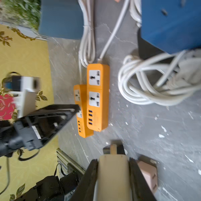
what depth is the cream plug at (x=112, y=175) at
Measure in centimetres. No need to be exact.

8

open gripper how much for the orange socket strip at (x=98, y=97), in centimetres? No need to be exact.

6

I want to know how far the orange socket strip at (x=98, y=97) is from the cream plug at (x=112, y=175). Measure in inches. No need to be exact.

8

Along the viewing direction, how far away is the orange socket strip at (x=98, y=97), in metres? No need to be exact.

0.28

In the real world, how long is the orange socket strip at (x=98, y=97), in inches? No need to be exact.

6

